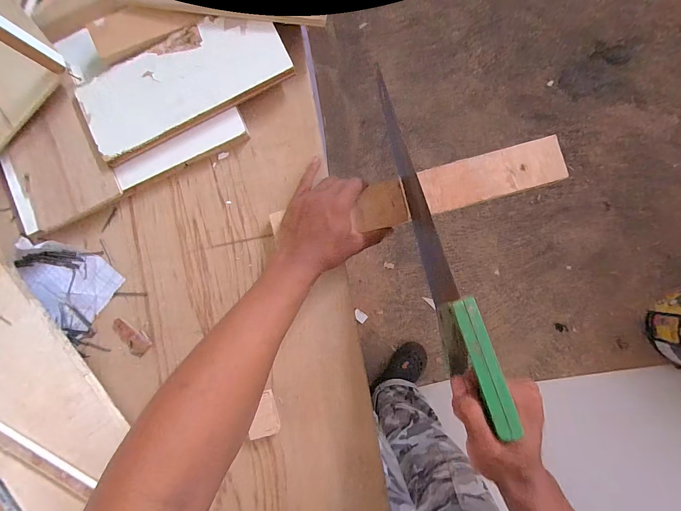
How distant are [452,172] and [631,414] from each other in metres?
1.266

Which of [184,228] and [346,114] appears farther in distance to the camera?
[346,114]

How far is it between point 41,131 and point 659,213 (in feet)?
5.657

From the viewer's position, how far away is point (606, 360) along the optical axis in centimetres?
105.3

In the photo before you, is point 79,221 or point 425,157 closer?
point 79,221

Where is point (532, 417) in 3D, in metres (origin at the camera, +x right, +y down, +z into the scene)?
(0.168, 0.142, 0.273)

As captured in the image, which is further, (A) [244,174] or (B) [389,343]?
(B) [389,343]

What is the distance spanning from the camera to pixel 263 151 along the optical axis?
435mm

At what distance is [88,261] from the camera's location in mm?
446

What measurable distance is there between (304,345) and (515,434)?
25.4 centimetres

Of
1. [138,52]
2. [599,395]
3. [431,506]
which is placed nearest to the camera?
[138,52]

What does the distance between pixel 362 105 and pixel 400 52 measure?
23.2cm

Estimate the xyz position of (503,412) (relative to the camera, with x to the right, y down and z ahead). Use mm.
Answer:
(136, 132, 262)

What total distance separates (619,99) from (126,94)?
1504 millimetres

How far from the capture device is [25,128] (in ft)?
1.434

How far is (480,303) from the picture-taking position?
113.4cm

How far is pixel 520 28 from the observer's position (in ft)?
3.686

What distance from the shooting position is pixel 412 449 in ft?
2.651

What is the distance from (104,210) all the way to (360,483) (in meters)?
0.507

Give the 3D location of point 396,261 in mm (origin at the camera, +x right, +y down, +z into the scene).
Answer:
(213, 21, 1182)

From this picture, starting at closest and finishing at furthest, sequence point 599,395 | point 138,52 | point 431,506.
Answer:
1. point 138,52
2. point 431,506
3. point 599,395

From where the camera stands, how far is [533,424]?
0.897 feet

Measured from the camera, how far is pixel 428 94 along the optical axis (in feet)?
3.825
